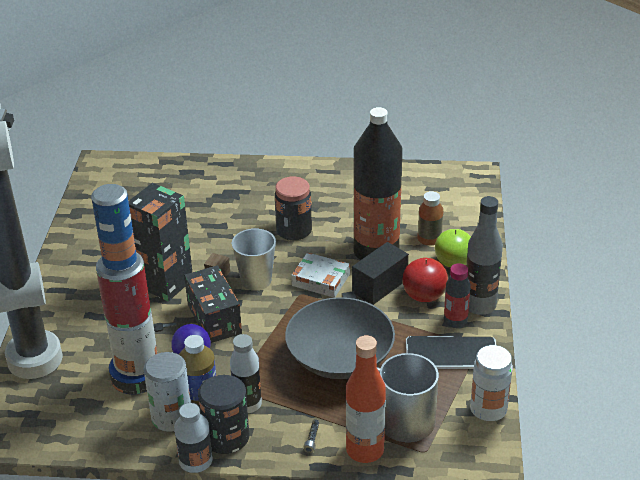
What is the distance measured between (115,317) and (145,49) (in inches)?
113.96

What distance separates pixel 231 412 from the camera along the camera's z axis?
69.81 inches

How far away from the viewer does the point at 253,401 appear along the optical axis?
74.17 inches

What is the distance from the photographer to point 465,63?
14.576ft

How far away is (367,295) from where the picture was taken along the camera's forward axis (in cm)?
209.6

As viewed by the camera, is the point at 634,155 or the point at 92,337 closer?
the point at 92,337

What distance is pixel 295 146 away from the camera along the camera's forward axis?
4023 mm

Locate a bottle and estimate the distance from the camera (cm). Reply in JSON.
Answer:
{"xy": [376, 186], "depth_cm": 207.6}

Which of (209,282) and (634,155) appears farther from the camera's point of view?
(634,155)

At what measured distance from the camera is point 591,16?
4.718 m

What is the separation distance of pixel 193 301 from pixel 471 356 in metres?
0.496

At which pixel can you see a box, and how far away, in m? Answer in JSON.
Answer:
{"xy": [379, 273], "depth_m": 2.070}

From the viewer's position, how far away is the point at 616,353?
320.6cm

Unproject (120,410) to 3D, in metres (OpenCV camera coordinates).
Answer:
(-0.329, 0.281, 1.909)

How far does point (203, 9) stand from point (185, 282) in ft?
9.569

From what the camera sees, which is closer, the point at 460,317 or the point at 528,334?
the point at 460,317

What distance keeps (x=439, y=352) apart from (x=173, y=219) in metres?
0.519

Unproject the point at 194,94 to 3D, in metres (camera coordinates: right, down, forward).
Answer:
(-0.466, -0.540, 4.300)

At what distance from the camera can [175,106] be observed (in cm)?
423.8
